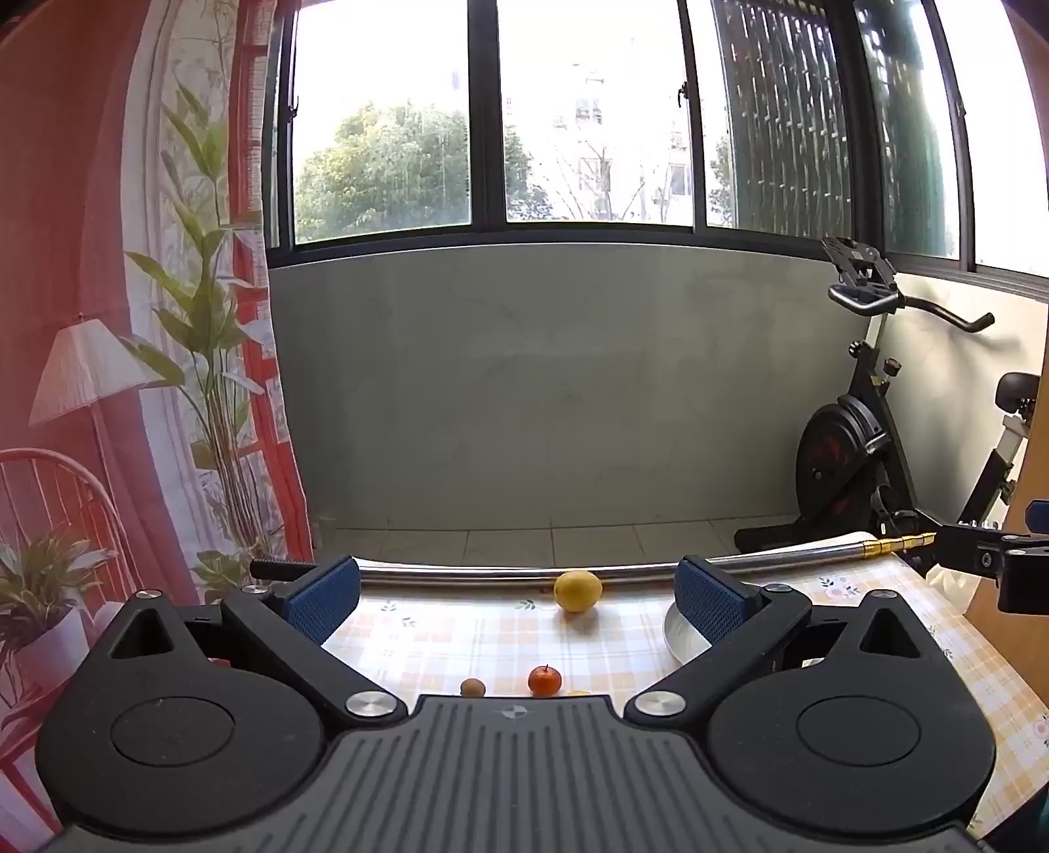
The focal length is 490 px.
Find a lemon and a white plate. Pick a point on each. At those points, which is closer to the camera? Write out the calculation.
Lemon: pixel (577, 590), depth ≈ 58.8 cm
White plate: pixel (682, 641), depth ≈ 52.6 cm
Comparison: 52.6 < 58.8
Closer: white plate
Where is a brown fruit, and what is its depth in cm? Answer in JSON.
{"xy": [544, 679], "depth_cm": 46.7}
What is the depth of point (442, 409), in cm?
160.9
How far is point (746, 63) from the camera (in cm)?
131.0
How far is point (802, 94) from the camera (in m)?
1.342
